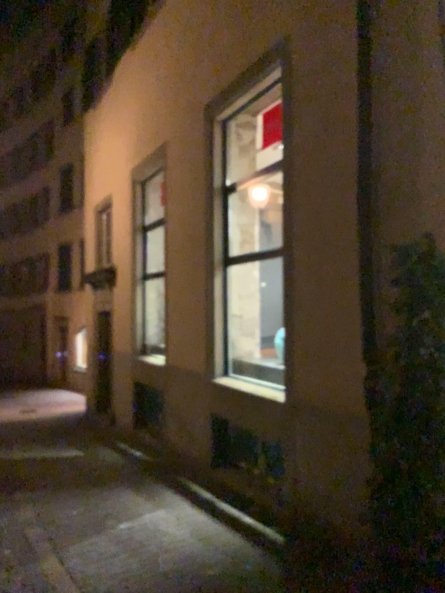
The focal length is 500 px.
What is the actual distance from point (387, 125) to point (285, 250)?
143 cm

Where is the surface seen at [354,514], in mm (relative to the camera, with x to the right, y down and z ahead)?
(993, 1674, 3750)

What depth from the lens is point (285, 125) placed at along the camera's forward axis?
450 centimetres

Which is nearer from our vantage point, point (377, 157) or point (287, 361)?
point (377, 157)

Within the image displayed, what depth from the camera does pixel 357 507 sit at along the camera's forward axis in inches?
147

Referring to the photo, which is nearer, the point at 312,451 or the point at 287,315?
the point at 312,451

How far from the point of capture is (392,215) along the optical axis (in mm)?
3441

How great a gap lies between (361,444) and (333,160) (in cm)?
220

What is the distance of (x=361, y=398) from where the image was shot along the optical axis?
3.64m

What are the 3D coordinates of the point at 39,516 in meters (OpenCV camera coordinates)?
(-1.67, 2.08, 4.61)

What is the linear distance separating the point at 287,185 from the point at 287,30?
137 centimetres

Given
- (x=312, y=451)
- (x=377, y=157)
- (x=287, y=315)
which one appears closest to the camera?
(x=377, y=157)

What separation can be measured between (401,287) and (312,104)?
6.66ft

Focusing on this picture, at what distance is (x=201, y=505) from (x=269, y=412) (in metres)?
1.08

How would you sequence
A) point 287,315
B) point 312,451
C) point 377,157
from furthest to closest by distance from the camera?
point 287,315, point 312,451, point 377,157

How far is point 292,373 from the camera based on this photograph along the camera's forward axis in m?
4.45

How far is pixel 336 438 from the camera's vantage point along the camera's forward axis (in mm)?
3902

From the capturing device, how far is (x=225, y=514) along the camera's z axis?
4.51m

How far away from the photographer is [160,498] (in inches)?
196

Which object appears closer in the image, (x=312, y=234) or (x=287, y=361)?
(x=312, y=234)

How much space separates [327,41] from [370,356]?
100 inches

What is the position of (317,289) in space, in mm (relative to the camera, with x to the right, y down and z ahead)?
(784, -4, 4102)

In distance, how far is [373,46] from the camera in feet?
11.9
